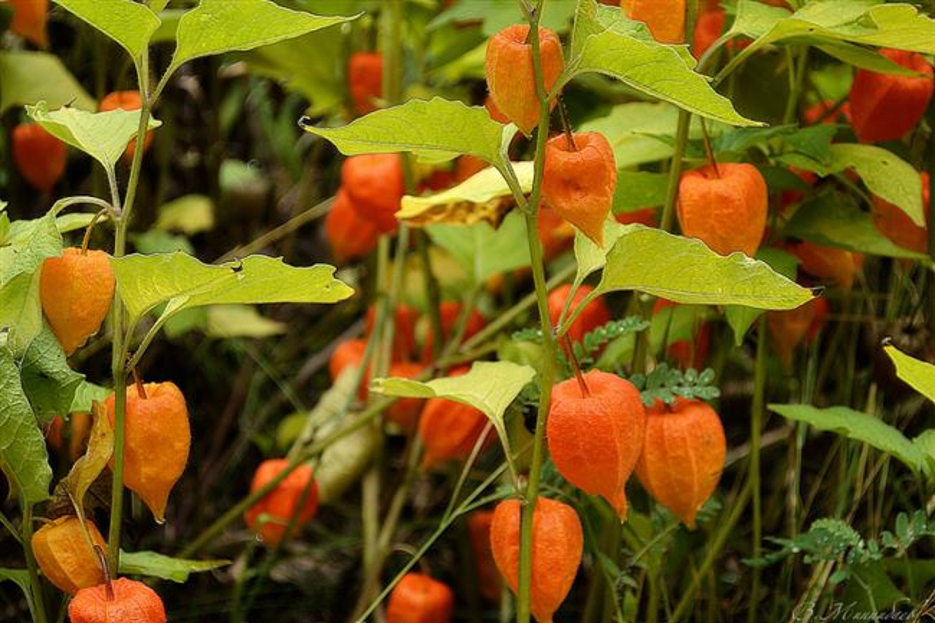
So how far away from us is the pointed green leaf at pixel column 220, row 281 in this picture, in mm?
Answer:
743 mm
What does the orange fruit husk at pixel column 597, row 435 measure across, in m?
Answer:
0.036 m
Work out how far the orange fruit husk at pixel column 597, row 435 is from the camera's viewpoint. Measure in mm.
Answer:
761 mm
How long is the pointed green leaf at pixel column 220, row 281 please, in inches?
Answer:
3.3 in
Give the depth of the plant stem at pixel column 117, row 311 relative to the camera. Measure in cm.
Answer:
79.0 cm
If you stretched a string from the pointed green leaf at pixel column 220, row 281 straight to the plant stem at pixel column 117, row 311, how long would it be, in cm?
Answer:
6.6 cm
